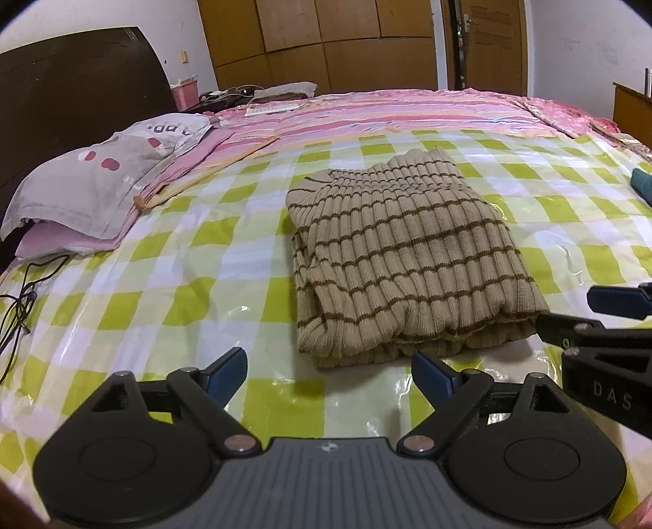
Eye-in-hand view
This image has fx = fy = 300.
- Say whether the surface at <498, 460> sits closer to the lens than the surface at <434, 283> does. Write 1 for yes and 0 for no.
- 1
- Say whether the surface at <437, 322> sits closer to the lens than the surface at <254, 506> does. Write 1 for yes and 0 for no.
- 0
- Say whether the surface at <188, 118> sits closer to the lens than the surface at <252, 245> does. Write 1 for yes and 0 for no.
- 0
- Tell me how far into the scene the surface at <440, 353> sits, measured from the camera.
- The camera is 198 mm from the surface at <440, 353>.
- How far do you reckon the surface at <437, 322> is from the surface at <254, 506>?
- The distance is about 167 mm.
